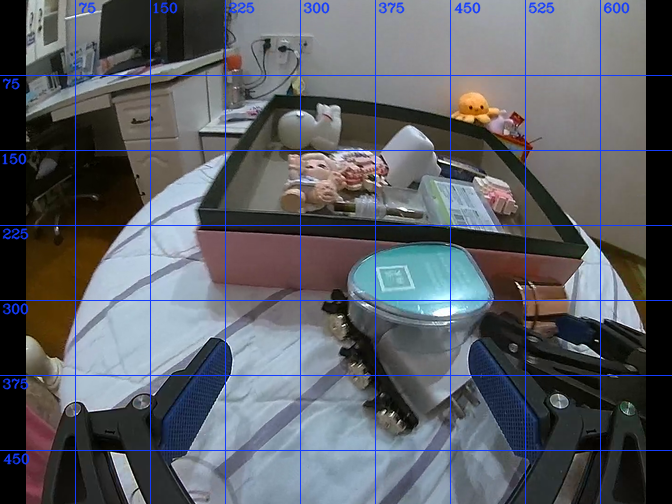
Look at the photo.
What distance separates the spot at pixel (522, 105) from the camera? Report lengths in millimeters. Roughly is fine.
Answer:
1046 mm, roughly.
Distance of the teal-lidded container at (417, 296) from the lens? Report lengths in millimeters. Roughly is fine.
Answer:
The depth is 122 mm.
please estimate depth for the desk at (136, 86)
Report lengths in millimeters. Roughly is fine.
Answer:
Its depth is about 709 mm.
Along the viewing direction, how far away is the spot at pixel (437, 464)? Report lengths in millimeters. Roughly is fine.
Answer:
It's roughly 109 mm from the lens.
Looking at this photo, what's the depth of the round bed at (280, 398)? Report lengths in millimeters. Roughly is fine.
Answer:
Around 130 mm.
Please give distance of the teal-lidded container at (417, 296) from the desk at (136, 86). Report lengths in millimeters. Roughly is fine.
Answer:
About 1135 mm apart.
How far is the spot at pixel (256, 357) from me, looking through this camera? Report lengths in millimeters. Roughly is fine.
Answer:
About 144 mm.
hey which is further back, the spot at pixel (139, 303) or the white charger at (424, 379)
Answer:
The spot at pixel (139, 303), I'd say.
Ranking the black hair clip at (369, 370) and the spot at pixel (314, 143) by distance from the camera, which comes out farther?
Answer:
Looks like the spot at pixel (314, 143).
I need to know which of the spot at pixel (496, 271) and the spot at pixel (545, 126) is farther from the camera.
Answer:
The spot at pixel (545, 126) is farther.
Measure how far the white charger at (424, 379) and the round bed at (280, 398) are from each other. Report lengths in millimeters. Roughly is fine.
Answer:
Around 73 mm, point to point.
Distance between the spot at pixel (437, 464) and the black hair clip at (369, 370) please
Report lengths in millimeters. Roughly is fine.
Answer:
I'd say 64 mm.
